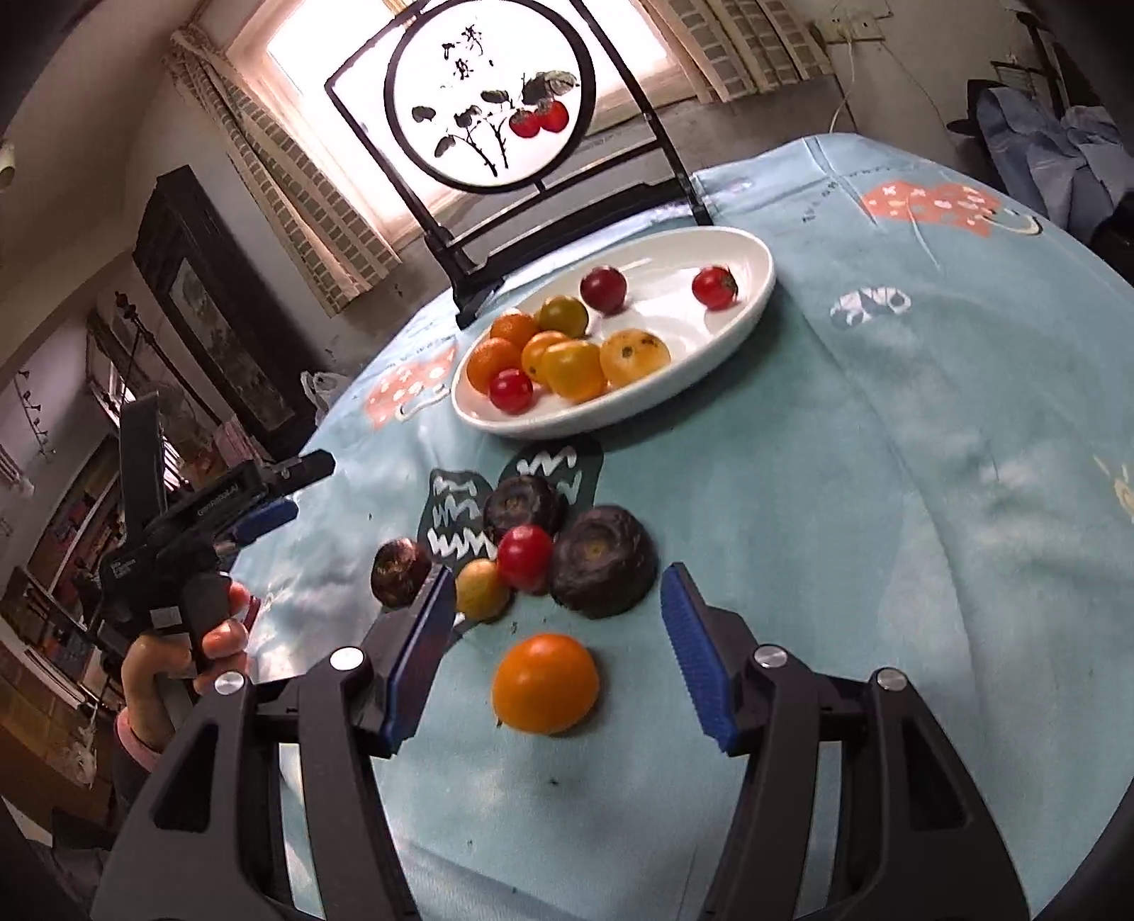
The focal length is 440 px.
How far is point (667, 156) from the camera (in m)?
0.414
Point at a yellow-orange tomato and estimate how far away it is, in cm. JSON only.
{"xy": [545, 686], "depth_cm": 13.0}
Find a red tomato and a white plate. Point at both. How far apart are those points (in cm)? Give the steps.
Red tomato: pixel (525, 548), depth: about 18.5 cm
White plate: pixel (659, 266), depth: about 35.0 cm
Offset in the image plane: about 23.3 cm
Depth offset = 35.0 - 18.5 = 16.5 cm
Distance = sqrt(offset in the image plane^2 + depth offset^2) = sqrt(23.3^2 + 16.5^2) = 28.6 cm
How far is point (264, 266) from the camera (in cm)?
129.5
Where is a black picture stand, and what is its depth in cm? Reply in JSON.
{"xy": [474, 283], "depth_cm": 58.8}
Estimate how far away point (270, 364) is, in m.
1.388
